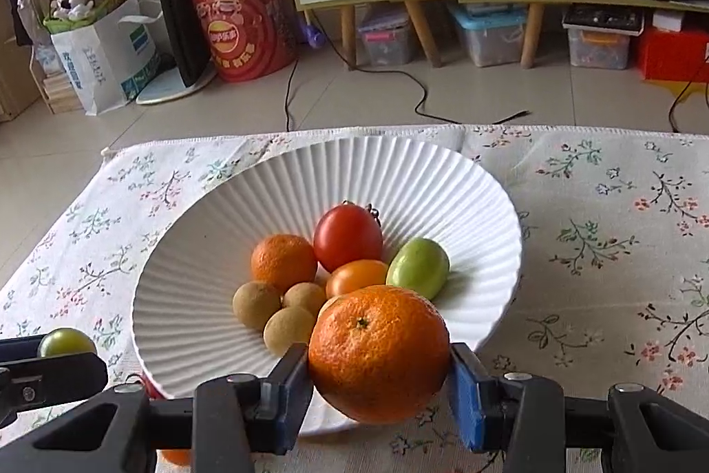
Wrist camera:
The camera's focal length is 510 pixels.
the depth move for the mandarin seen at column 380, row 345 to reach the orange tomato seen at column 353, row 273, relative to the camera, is farther
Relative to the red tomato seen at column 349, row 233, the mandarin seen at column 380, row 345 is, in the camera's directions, 2 cm to the right, 3 cm down and 15 cm back.
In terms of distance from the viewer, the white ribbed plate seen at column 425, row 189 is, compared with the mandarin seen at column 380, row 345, farther.
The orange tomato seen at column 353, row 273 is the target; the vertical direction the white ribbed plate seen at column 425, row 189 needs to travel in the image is down.
